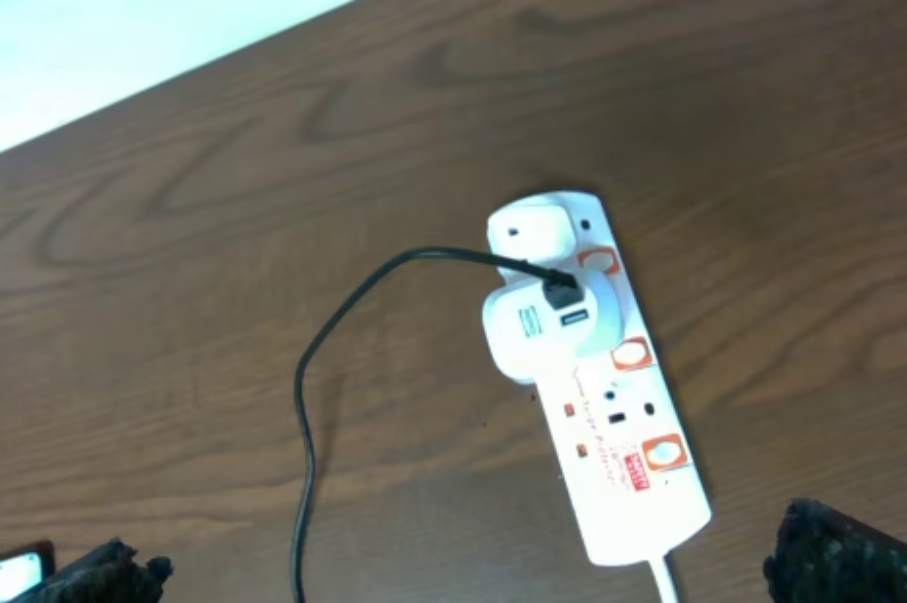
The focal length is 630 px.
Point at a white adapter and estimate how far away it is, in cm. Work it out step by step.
Pixel: (577, 349)
Edge pixels: (561, 464), (680, 421)
Apparent size = √((680 - 561)² + (464 - 421)²) = 127 px
Real size ≈ 6.6 cm
Distance = focal length · real size / apparent size = 630 · 6.6 / 127 = 32.7 cm
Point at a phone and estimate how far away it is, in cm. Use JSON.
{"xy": [4, 574], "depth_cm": 43.7}
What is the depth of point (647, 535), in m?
0.32
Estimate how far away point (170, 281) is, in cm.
46.1
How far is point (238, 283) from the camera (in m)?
0.44
